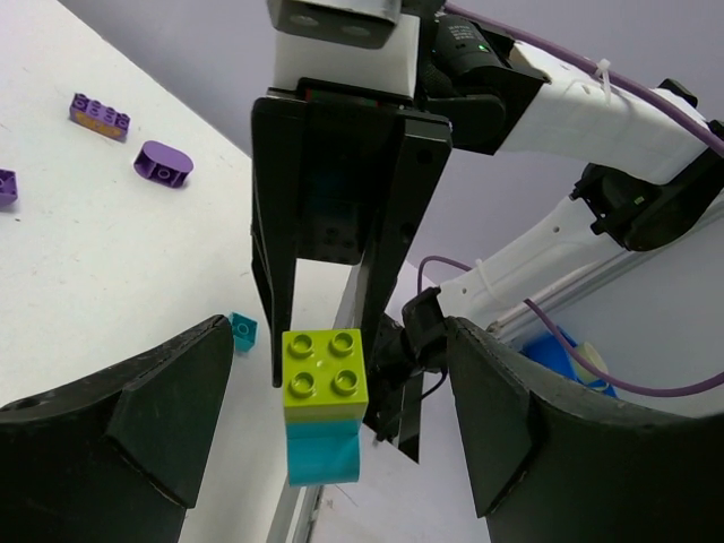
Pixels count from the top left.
After a 180-degree roll of the camera about its lens axis, is the lime brick seen at x=322, y=372 pictured to the left or right of the purple brick seen at x=94, y=115?
=> left
Would pulling the lime brick seen at x=322, y=372 toward the purple brick seen at x=94, y=115 mean dragging it to the right in the image?
=> no
